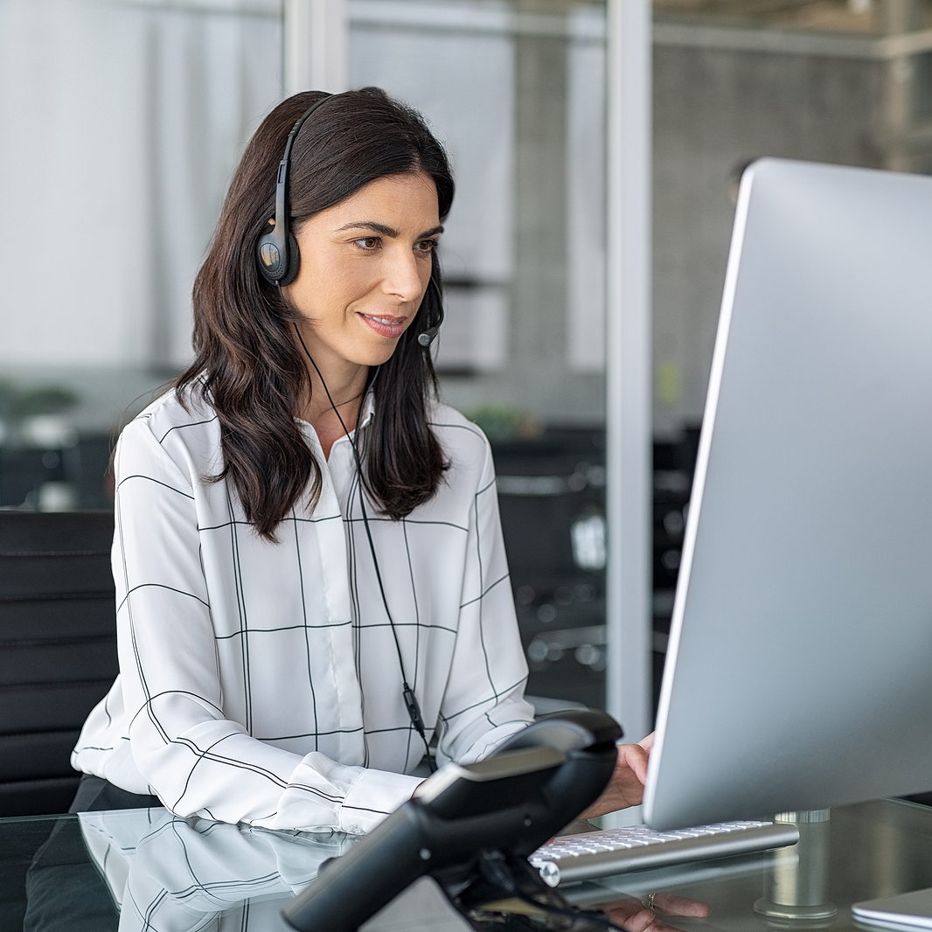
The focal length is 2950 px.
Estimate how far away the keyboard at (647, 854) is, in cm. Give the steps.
Edge pixels: (533, 866), (787, 823)
Physical size ≈ 23.1 cm
Apparent size = sqrt((787 - 533)^2 + (866 - 823)^2) = 258 px
Depth = focal length * physical size / apparent size = 2950 * 23.1 / 258 = 264.1 cm
